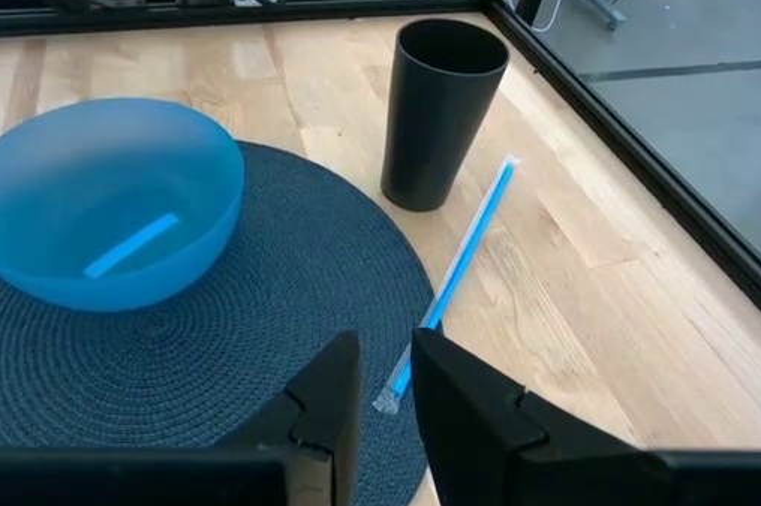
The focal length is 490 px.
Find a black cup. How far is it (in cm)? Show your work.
Position in the image: (448, 53)
Edge pixels: (388, 198), (463, 23)
Span in pixels = sqrt((463 - 388)**2 + (198 - 23)**2) = 190 px
Actual span ~ 13.9 cm
Depth = focal length * actual span / span in pixels = 490 * 13.9 / 190 = 35.8 cm
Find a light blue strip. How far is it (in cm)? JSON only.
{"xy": [165, 222], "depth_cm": 36.9}
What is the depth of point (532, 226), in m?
0.40
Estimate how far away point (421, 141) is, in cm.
34.7
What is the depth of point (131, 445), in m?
0.27
